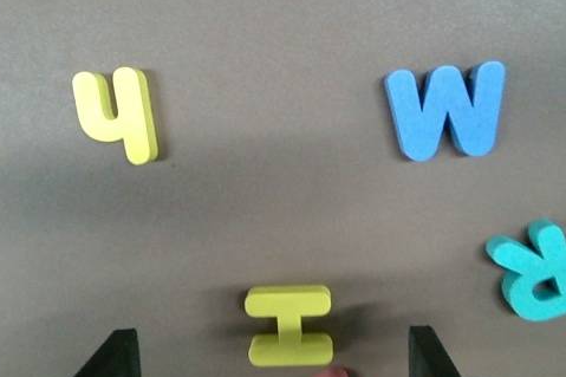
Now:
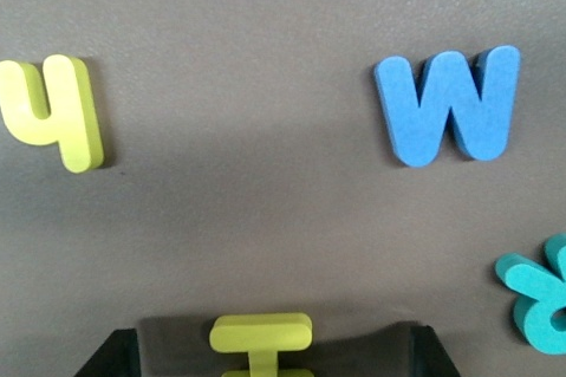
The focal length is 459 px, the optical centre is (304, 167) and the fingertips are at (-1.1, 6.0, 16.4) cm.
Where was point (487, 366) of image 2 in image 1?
[479, 332]
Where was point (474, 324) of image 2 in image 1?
[468, 295]
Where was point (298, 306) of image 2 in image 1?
[319, 278]
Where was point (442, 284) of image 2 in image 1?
[441, 260]
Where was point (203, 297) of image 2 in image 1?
[239, 270]
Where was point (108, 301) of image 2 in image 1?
[158, 274]
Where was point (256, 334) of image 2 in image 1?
[283, 301]
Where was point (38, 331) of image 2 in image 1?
[97, 299]
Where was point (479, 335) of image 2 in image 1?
[472, 304]
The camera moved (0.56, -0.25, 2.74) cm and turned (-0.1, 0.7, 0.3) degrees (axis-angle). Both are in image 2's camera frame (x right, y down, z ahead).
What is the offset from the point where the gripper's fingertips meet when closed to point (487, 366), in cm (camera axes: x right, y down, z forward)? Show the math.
Same point in image 1: (479, 332)
Lens distortion: small
Without the rotation = (479, 332) rotated by (0.1, -0.7, -0.3) degrees = (473, 329)
Disparity in y = 329 − 366 = -37 px
Pixels from centre = 329 − 167 = 162 px
Depth = (focal length × move down − pixels from centre × move ahead) / disparity = (459 × (-0.25) − 162 × 2.74) / (-37) = (-114.75 − 443.88) / (-37) = -558.63 / (-37) = 15.1 cm
Right of the camera = (x − centre x) × depth / focal length = (487 − 304) × 15.1 / 459 = 6.0 cm
Down from the camera = (y − centre y) × depth / focal length = (366 − 167) × 15.1 / 459 = 6.5 cm
From the fingertips = (right, down, depth) − fingertips = (6.0, 6.5, 15.1) − (-1.1, 6.0, 16.4) = (7.1, 0.5, -1.3) cm
Would the fingertips close on that exact spot? no
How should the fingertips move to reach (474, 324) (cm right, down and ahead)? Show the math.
Same point in image 1: (468, 295)
Lens distortion: small
Without the rotation = (468, 295) rotated by (0.1, -0.7, -0.3) degrees = (462, 293)
Disparity in y = 293 − 324 = -31 px
Pixels from centre = 293 − 167 = 126 px
Depth = (focal length × move down − pixels from centre × move ahead) / disparity = (459 × (-0.25) − 126 × 2.74) / (-31) = (-114.75 − 345.24) / (-31) = -459.99 / (-31) = 14.8 cm
Right of the camera = (x − centre x) × depth / focal length = (474 − 304) × 14.8 / 459 = 5.5 cm
Down from the camera = (y − centre y) × depth / focal length = (324 − 167) × 14.8 / 459 = 5.1 cm
From the fingertips = (right, down, depth) − fingertips = (5.5, 5.1, 14.8) − (-1.1, 6.0, 16.4) = (6.6, -0.9, -1.6) cm
Would the fingertips close on that exact spot? no
